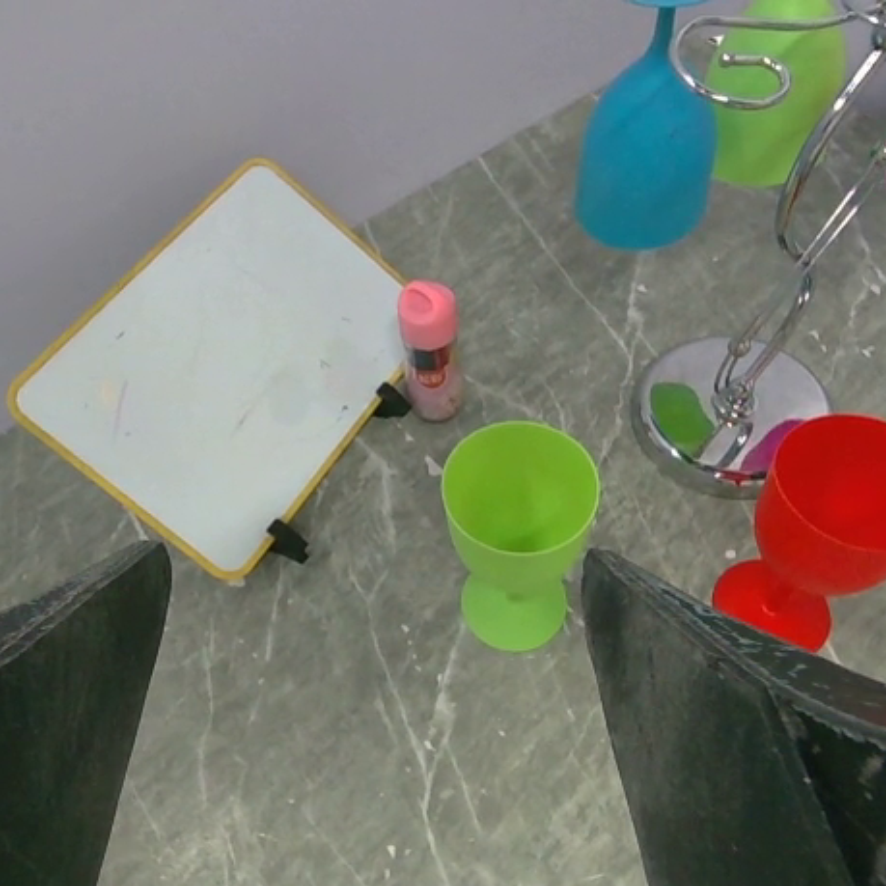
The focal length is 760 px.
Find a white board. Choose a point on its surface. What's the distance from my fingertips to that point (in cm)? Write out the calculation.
Where the fingertips would meet: pixel (386, 564), depth ≈ 14.9 cm
White board: pixel (213, 387), depth ≈ 57.6 cm
Forward = object depth − fingertip depth = 57.6 − 14.9 = 42.7 cm
Right of the fingertips ≈ -12.8 cm
Down from the fingertips ≈ -8.1 cm
Distance = √(forward² + right² + down²) = √(42.7² + (-12.8)² + (-8.1)²) = 45.3 cm
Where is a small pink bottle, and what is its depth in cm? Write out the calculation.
Location: (427, 304)
Edge pixels: (405, 352), (453, 348)
Apparent size = √((453 − 405)² + (352 − 348)²) = 48 px
True size ≈ 3.6 cm
Depth = focal length × true size ÷ apparent size = 760 × 3.6 ÷ 48 = 57.0 cm
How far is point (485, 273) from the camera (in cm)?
71.9
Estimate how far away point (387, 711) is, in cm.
51.3
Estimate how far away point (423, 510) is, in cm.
59.2
